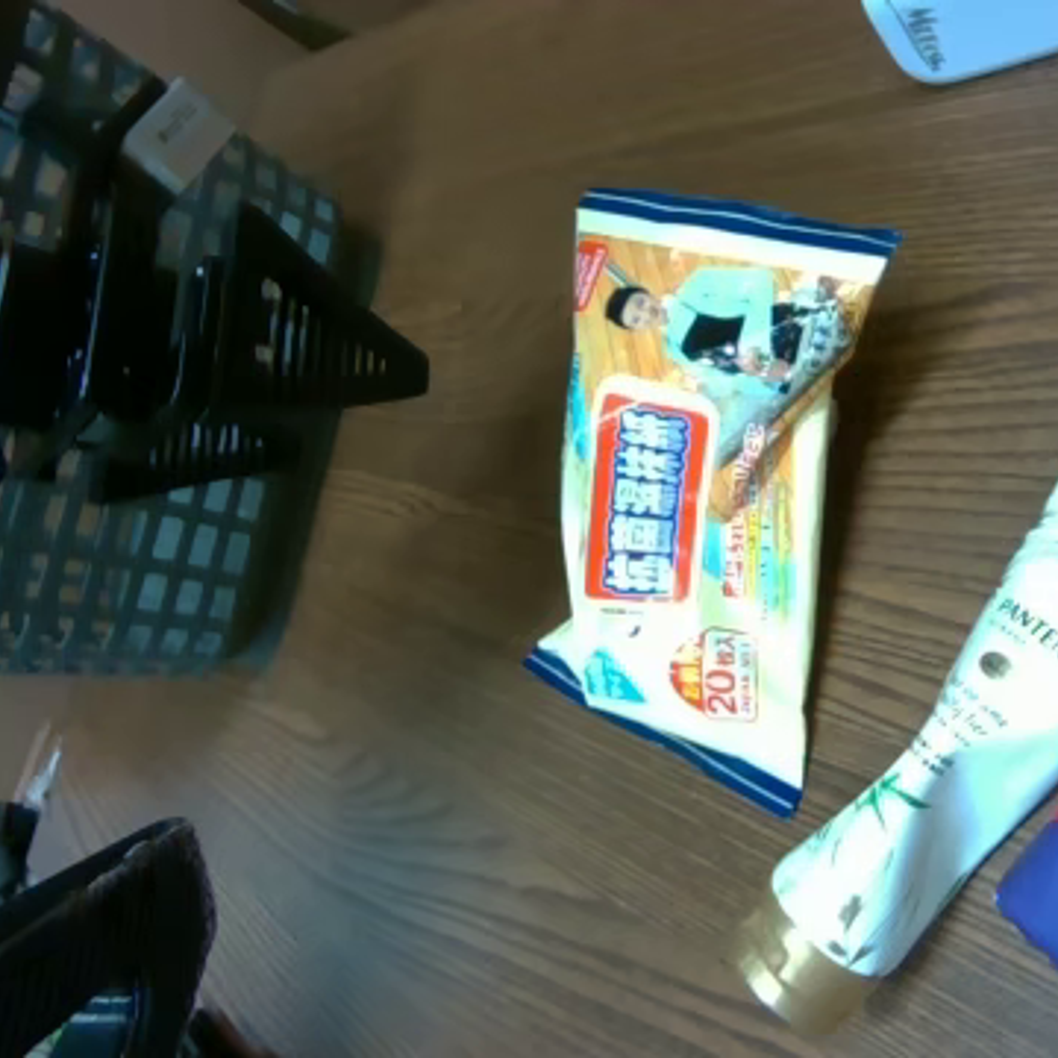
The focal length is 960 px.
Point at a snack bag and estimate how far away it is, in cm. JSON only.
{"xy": [721, 283], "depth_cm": 34.3}
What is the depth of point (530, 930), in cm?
44.3
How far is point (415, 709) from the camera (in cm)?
54.2
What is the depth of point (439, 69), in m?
0.707
